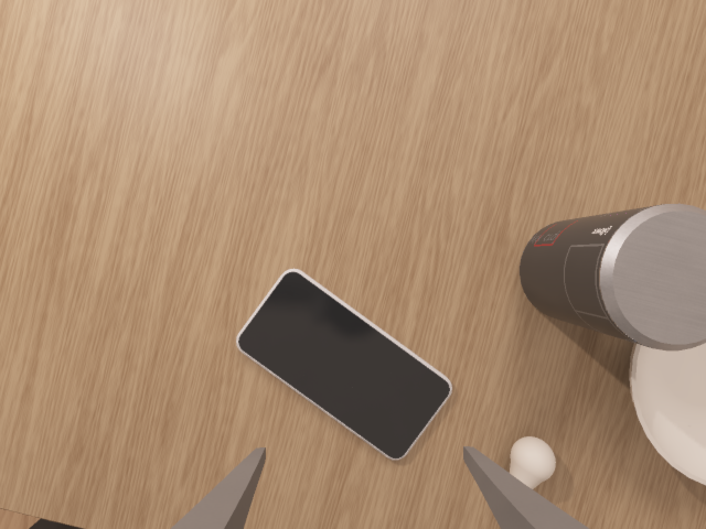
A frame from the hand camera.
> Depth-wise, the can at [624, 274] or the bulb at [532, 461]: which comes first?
The can.
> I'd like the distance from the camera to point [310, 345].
0.313m.
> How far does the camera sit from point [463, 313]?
0.322m.
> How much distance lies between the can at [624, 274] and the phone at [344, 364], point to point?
0.185m.
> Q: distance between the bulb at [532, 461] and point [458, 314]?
0.110m.
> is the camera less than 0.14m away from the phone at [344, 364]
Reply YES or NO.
NO.
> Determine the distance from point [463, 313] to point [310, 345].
0.116m.
